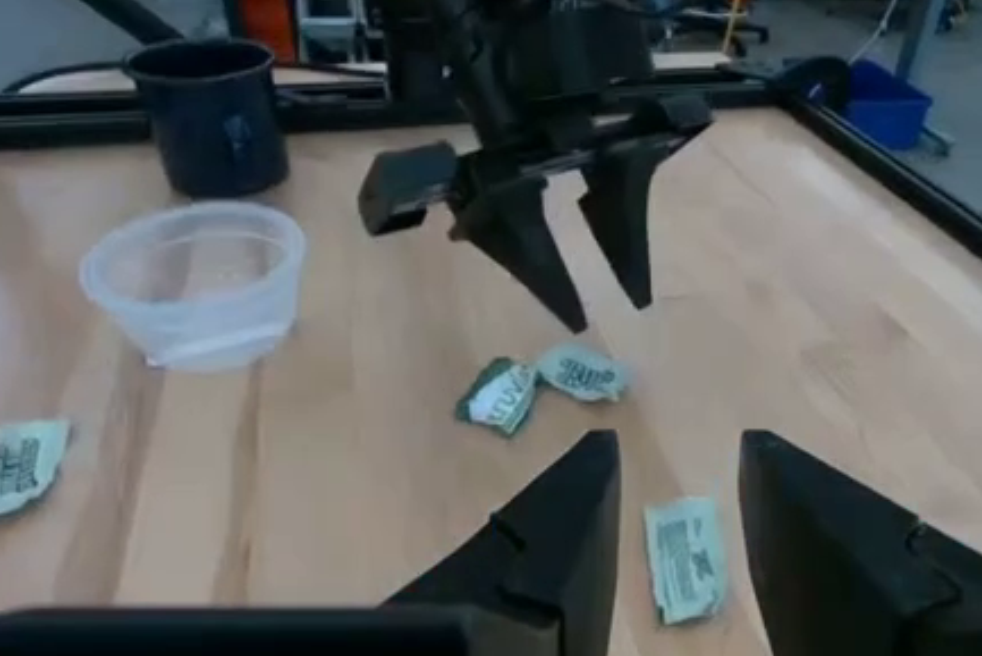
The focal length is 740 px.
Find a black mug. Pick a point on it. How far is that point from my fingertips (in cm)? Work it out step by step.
Where the fingertips would meet: pixel (676, 463), depth ≈ 10.9 cm
Black mug: pixel (205, 78), depth ≈ 48.6 cm
Forward = object depth − fingertip depth = 48.6 − 10.9 = 37.7 cm
Right of the fingertips ≈ -27.6 cm
Down from the fingertips ≈ -19.1 cm
Total distance = √(forward² + right² + down²) = √(37.7² + (-27.6)² + (-19.1)²) = 50.5 cm
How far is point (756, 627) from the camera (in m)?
0.287
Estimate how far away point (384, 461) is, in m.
0.342
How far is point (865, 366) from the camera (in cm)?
42.6
